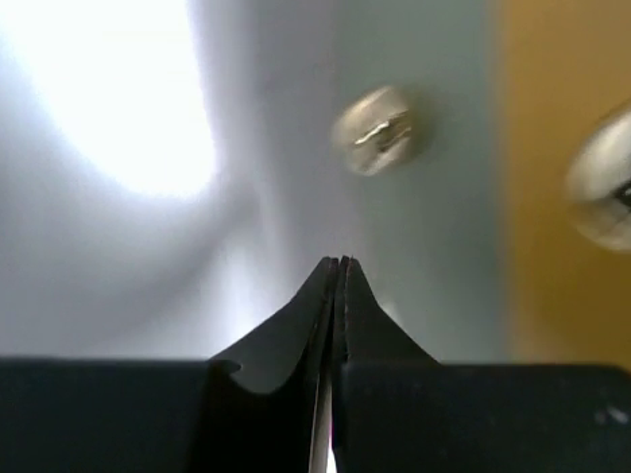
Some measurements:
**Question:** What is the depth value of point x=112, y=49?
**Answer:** approx. 161 millimeters

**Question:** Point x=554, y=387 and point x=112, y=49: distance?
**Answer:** approx. 163 millimeters

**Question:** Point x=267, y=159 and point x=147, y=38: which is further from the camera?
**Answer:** point x=267, y=159

